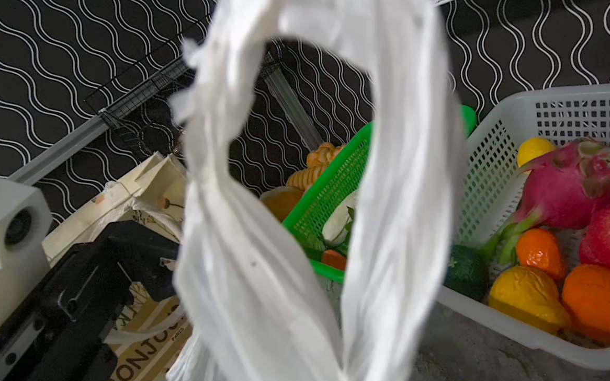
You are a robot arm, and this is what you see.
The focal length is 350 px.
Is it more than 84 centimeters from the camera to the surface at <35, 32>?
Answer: nope
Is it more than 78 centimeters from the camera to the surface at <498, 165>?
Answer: nope
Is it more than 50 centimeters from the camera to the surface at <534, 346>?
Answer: nope
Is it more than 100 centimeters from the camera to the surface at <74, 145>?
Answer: nope
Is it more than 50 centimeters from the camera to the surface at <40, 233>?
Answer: nope
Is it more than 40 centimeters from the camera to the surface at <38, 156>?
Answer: yep
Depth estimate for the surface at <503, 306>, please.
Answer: about 32.9 centimeters
